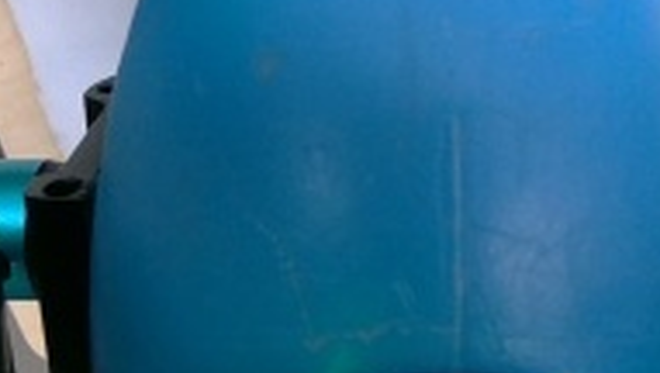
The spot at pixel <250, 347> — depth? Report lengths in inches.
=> It's about 2.6 in away.
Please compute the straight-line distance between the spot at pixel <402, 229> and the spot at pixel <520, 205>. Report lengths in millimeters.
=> The distance is about 10 mm.
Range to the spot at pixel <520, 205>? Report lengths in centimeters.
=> 6.6 cm, roughly.
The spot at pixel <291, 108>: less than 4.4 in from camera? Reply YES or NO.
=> YES.
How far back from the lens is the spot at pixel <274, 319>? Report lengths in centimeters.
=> It's 6.5 cm away.
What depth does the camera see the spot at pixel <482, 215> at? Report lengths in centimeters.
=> Close to 6.5 cm.
